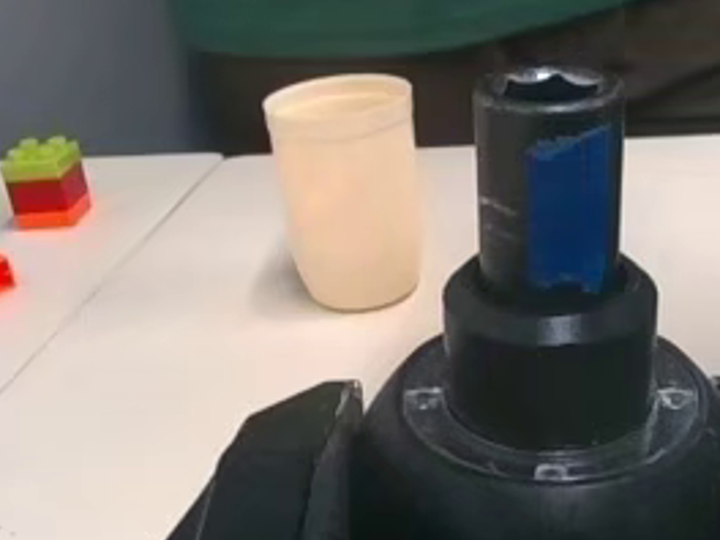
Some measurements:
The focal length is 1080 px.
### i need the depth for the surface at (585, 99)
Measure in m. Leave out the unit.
0.072

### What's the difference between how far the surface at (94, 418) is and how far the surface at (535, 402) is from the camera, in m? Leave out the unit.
0.339

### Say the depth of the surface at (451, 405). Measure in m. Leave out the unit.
0.081

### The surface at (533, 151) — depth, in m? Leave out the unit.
0.073

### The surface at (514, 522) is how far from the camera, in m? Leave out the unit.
0.073

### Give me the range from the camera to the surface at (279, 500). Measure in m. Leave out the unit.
0.073

